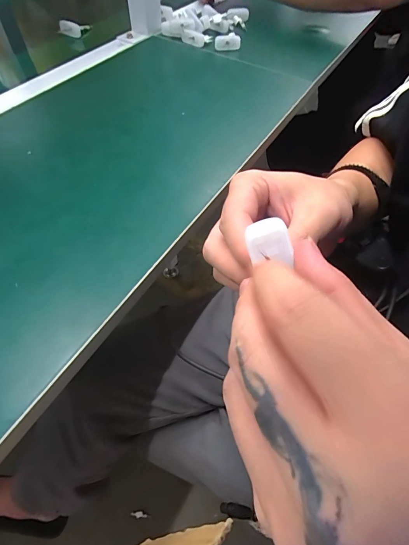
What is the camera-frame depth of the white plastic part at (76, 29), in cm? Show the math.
Opposite edges: (58, 22), (90, 29)
True size parallel to the image plane ≈ 5.8 cm
Size in the image = √((90 − 58)² + (29 − 22)²) = 33 px
Focal length ≈ 310 px
Depth = focal length × true size ÷ size in the image = 310 × 5.8 ÷ 33 = 54.5 cm
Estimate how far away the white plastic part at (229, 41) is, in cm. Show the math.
Opposite edges: (214, 41), (240, 41)
True size parallel to the image plane ≈ 4.4 cm
Size in the image = 240 − 214 = 26 px
Depth = focal length × true size ÷ size in the image = 310 × 4.4 ÷ 26 = 52.5 cm
